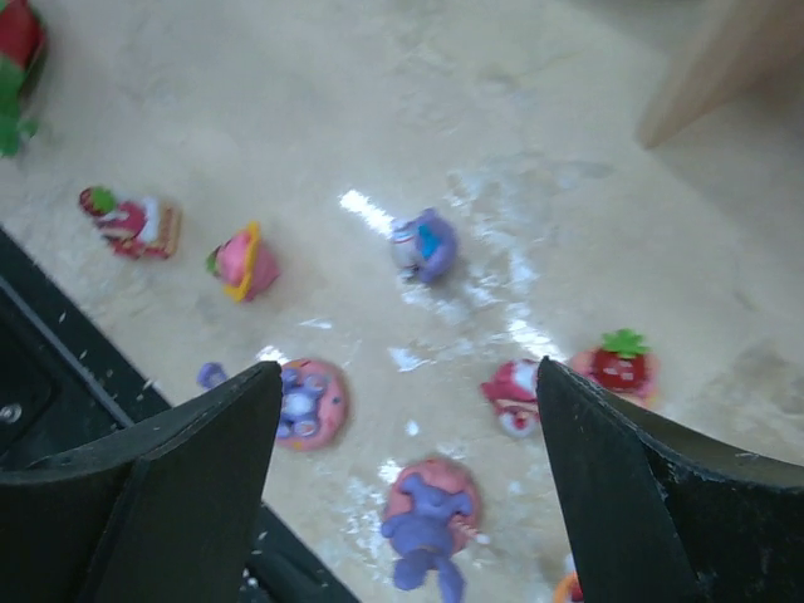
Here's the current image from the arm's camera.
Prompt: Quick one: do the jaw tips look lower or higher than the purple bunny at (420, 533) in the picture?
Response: The jaw tips are higher in the picture.

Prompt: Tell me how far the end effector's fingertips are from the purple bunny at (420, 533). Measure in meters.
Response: Looks like 0.169 m.

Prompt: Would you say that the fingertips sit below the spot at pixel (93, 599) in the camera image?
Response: No.

